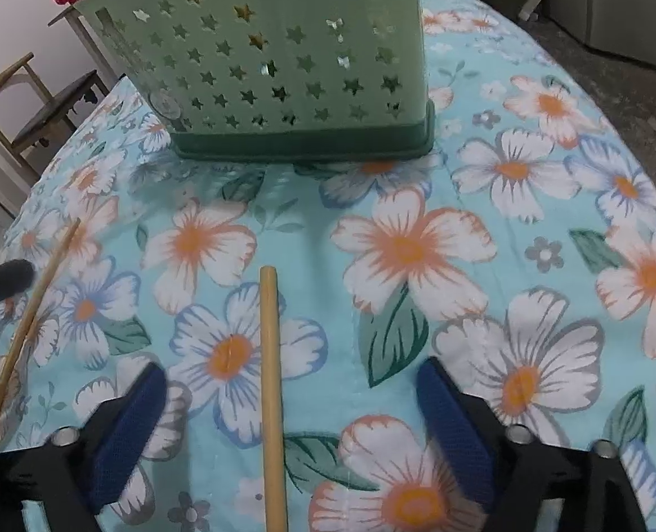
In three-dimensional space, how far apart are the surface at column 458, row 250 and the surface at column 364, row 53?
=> 4 inches
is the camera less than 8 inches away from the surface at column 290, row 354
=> yes
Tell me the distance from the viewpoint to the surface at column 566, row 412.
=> 4 inches
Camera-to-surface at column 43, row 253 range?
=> 8 inches
